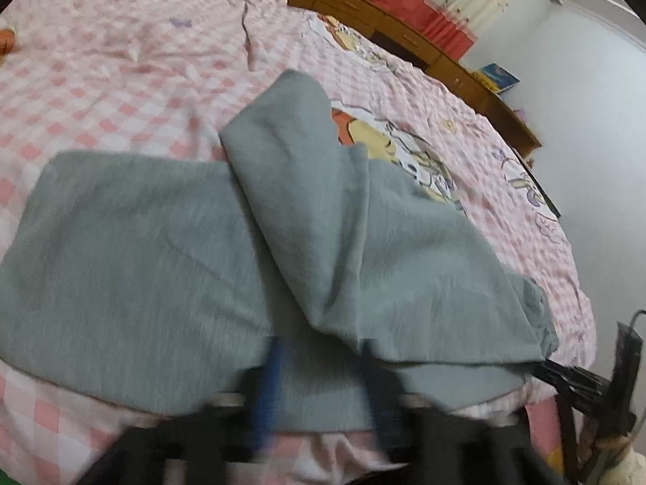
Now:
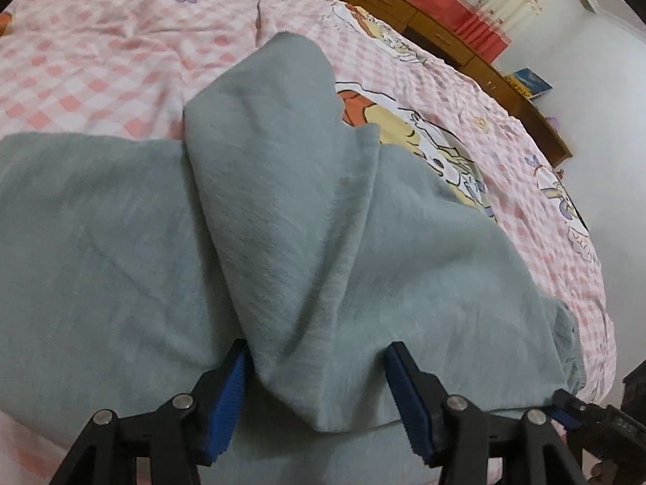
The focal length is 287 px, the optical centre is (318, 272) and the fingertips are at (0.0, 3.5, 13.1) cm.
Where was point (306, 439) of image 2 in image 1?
[345, 368]
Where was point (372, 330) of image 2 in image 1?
[378, 294]
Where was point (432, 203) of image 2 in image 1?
[409, 202]
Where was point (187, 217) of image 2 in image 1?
[242, 220]
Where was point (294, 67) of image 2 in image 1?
[305, 103]
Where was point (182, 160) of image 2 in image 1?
[230, 178]
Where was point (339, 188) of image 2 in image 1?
[343, 195]
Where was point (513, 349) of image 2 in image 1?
[485, 313]
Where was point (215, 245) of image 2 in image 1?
[266, 239]
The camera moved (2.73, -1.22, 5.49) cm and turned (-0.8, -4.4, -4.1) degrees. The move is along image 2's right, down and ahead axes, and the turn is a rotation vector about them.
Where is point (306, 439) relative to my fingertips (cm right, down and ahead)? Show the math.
Same point in image 1: (345, 368)
Lens distortion: too large to triangulate
Depth by eye ≈ 11.7 cm
Right of the camera ≈ -0.5 cm
Down from the camera ≈ 7.8 cm
From the fingertips = (right, down, depth) - fingertips = (-0.5, 7.8, 11.7) - (0.0, 3.5, 13.1) = (-0.5, 4.3, -1.4) cm
Between the fingers? no
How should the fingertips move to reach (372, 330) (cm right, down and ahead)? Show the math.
Same point in image 1: (378, 294)
Lens distortion: small
With the camera's turn undone = (378, 294) rotated by (0.8, 4.4, 4.1) degrees = (400, 295)
Disparity in y = 295 - 330 = -35 px
Pixels from centre = 295 - 272 = 23 px
Depth = (focal length · move down - pixels from centre · move ahead) / disparity = (287 · (-1.22) - 23 · 5.49) / (-35) = (-350.14 - 126.27) / (-35) = -476.41 / (-35) = 13.6 cm
Right of the camera ≈ 2.7 cm
Down from the camera ≈ 2.9 cm
From the fingertips = (right, down, depth) - fingertips = (2.7, 2.9, 13.6) - (0.0, 3.5, 13.1) = (2.7, -0.6, 0.5) cm
Between the fingers? maybe
